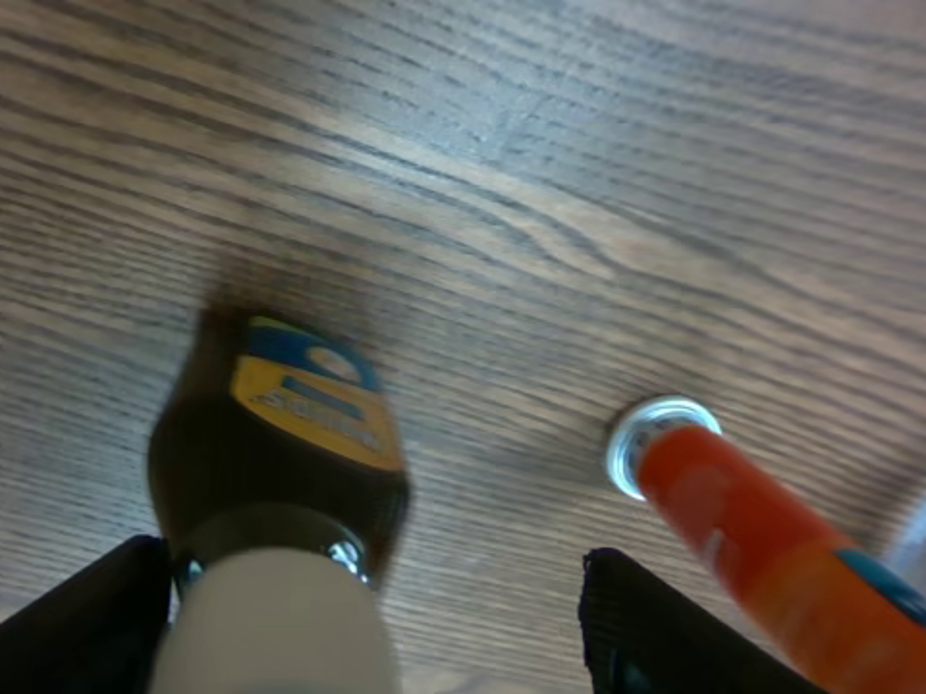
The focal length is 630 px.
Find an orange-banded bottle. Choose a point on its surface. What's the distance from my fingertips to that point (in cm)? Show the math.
Where the fingertips would meet: pixel (368, 570), depth: about 9.5 cm
Orange-banded bottle: pixel (863, 635), depth: about 11.2 cm
Forward = object depth - fingertip depth = 11.2 - 9.5 = 1.7 cm
Right of the fingertips: about 8.9 cm
Down from the fingertips: about 1.8 cm
Straight-line distance = sqrt(forward^2 + right^2 + down^2) = sqrt(1.7^2 + 8.9^2 + 1.8^2) = 9.2 cm
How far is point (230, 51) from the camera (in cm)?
14.0
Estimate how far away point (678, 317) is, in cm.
17.7
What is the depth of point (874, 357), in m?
0.19
